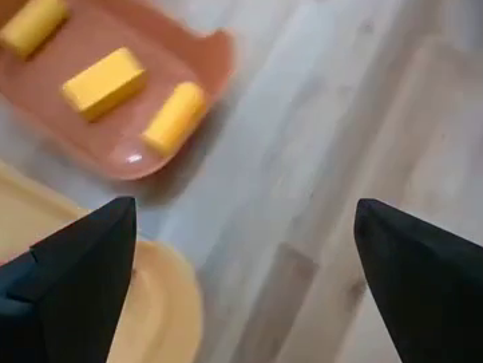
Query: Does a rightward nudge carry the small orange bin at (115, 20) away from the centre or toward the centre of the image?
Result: Toward the centre
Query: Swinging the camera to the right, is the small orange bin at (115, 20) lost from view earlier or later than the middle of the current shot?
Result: Earlier
